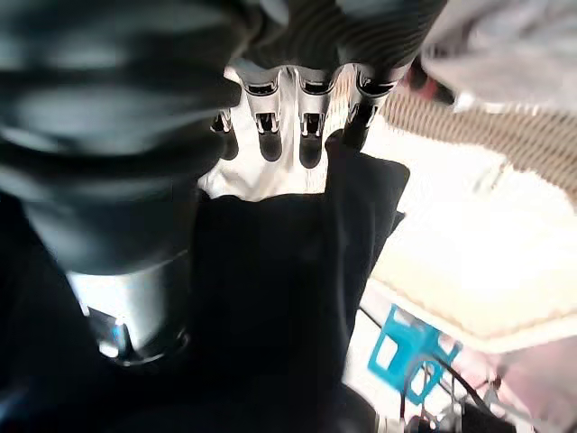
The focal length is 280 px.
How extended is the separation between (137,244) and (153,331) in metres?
0.04

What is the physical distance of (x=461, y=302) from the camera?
40.0 centimetres

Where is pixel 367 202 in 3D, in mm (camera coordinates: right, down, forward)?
(38, -11, 117)

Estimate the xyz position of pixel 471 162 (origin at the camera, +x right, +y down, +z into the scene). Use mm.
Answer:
(193, -65, 278)

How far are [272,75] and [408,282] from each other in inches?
16.25

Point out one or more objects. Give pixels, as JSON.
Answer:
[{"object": "navy cloth", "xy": [270, 270]}, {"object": "pale cloth", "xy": [505, 46]}]

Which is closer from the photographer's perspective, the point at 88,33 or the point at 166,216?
the point at 88,33

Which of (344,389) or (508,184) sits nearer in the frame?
(344,389)

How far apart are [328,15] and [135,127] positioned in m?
0.05

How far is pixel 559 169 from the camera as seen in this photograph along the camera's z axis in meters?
0.24

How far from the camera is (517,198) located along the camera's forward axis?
274 mm

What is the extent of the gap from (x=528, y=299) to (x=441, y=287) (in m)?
0.09

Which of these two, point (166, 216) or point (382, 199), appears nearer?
point (166, 216)

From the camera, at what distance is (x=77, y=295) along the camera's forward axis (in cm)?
8.0

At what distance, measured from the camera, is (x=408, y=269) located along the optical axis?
42.1 centimetres

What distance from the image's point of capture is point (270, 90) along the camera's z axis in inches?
4.98

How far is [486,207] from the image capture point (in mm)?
297

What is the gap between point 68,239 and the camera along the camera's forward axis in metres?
0.06
